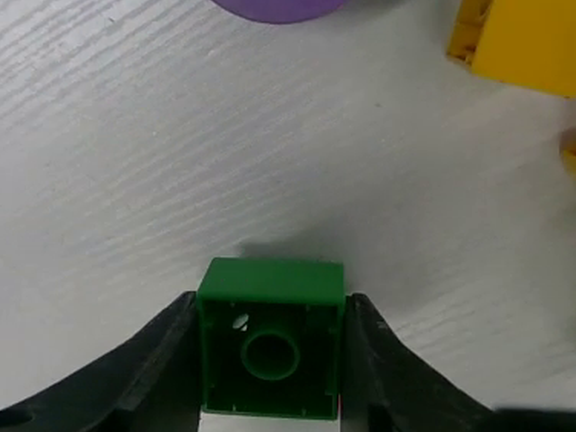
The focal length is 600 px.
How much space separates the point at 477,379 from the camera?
0.16m

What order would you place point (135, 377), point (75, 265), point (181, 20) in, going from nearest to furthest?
point (135, 377), point (181, 20), point (75, 265)

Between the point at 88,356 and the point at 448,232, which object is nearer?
the point at 448,232

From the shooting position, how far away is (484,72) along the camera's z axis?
0.10 m

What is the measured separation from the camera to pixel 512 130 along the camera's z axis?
0.440ft

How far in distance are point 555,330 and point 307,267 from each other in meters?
0.07

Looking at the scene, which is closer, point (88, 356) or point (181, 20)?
point (181, 20)

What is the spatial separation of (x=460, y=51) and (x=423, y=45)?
0.01 m

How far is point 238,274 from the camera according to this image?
13.7cm

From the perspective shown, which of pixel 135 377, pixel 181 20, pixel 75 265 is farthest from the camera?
pixel 75 265

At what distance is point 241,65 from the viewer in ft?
0.44

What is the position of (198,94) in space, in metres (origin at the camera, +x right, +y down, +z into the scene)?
(-0.021, -0.028, 0.138)

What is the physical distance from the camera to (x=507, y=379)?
155 mm

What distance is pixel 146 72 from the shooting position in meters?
0.14

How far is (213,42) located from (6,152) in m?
0.06

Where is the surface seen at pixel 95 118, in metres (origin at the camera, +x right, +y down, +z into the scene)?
(-0.046, -0.023, 0.143)

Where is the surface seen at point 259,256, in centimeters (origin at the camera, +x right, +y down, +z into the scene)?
(-0.7, 1.0, 15.1)

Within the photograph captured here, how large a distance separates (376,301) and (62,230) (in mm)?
82

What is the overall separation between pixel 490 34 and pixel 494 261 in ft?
0.21

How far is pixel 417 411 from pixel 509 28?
63 mm

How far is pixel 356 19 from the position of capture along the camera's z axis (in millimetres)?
130

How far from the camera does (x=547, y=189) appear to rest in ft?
0.45
